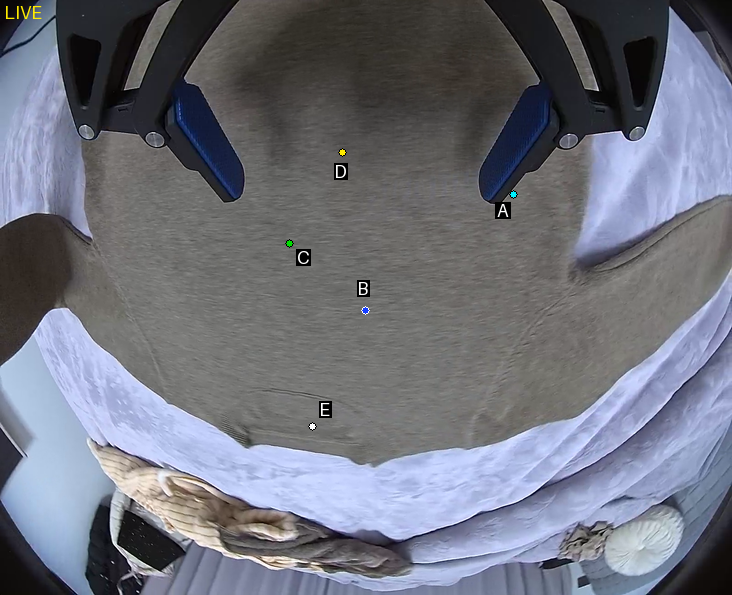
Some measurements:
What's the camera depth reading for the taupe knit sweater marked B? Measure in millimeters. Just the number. 182
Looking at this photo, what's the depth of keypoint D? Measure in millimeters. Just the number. 143
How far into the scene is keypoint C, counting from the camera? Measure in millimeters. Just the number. 166
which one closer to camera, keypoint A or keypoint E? keypoint A
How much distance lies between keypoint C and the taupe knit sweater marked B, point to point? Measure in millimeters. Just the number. 64
